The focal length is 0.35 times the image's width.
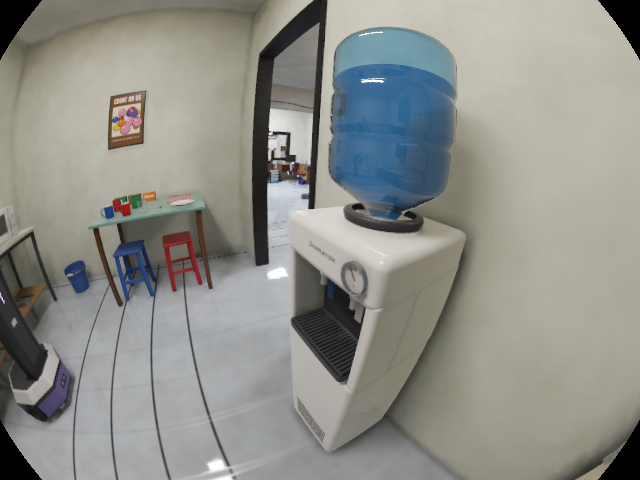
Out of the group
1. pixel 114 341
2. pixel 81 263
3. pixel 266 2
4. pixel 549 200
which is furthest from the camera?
pixel 81 263

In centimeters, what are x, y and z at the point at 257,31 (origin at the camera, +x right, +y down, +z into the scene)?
(-64.6, -215.6, 149.8)

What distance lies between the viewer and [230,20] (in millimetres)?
1422

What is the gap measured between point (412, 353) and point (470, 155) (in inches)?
21.79

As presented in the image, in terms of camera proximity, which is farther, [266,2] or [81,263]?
[81,263]

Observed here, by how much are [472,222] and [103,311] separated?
96.34 inches

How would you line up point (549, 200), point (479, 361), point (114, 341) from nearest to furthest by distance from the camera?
point (549, 200)
point (479, 361)
point (114, 341)

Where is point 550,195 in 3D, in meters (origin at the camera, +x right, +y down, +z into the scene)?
(0.496, -0.096, 0.282)

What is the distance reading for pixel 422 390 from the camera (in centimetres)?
64.8

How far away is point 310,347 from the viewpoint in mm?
513

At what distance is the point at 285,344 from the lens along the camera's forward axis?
1.295m

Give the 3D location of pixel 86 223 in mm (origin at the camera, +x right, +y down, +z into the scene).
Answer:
(-2441, -173, 1379)

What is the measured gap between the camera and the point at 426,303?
0.431m

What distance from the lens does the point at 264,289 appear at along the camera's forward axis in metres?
1.852

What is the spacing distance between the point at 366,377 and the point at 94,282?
2765 millimetres

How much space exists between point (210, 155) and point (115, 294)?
1629mm

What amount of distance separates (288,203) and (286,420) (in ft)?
15.039

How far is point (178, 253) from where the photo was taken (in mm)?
2127

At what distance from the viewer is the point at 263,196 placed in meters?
2.001

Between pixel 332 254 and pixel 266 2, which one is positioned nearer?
pixel 332 254

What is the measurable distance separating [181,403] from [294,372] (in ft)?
2.365

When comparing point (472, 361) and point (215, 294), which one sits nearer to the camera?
point (472, 361)

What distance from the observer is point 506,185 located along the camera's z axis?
374mm
